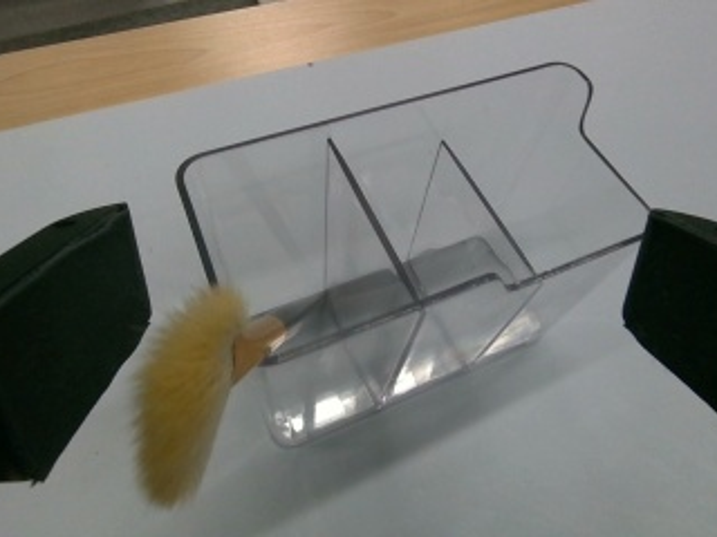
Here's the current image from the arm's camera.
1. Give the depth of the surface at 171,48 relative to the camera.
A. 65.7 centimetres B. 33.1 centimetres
B. 33.1 centimetres
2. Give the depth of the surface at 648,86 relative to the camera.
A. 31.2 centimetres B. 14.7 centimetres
A. 31.2 centimetres
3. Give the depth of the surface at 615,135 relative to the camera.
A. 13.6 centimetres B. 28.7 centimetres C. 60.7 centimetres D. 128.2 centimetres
B. 28.7 centimetres
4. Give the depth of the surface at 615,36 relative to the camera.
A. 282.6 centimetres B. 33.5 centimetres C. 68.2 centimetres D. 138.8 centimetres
B. 33.5 centimetres
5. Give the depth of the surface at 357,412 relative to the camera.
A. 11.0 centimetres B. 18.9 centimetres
B. 18.9 centimetres
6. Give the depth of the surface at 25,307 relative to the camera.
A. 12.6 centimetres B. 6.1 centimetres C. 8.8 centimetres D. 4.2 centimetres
B. 6.1 centimetres
